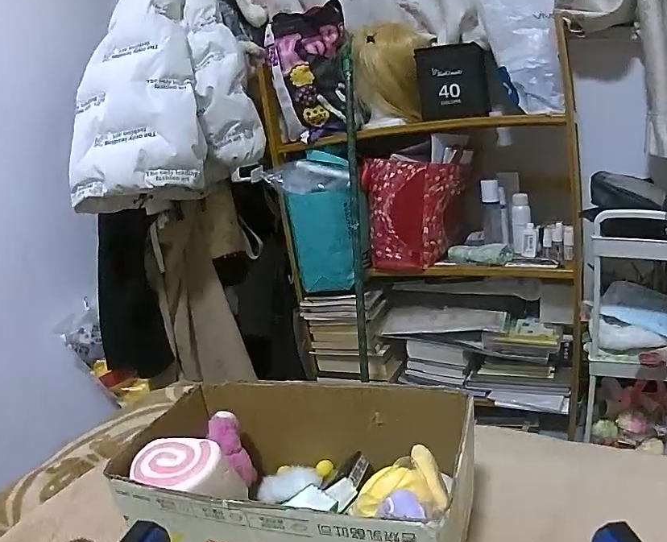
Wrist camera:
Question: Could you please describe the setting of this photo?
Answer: It is a cluttered indoor room with shelves and hanging clothes in the background.

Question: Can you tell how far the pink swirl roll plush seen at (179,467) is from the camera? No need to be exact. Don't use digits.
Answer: Twelve inches.

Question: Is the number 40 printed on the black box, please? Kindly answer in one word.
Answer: Yes

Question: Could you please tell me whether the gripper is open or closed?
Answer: The gripper appears to be open, with its two tips far apart at the bottom edge.

